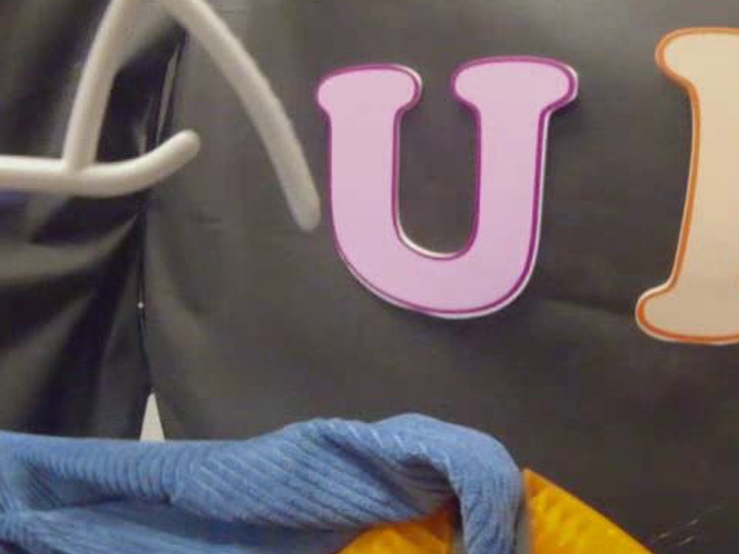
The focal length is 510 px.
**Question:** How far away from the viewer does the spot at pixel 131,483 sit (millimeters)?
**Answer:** roughly 131 mm

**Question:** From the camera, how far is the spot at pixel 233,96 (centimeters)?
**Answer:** roughly 68.3 cm

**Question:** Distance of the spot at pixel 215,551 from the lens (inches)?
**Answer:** roughly 5.2 in

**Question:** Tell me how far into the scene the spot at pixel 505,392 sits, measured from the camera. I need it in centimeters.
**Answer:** roughly 50.2 cm

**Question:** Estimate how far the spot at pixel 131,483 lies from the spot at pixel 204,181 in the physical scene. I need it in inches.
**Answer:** roughly 26.7 in

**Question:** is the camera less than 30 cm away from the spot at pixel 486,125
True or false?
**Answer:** false

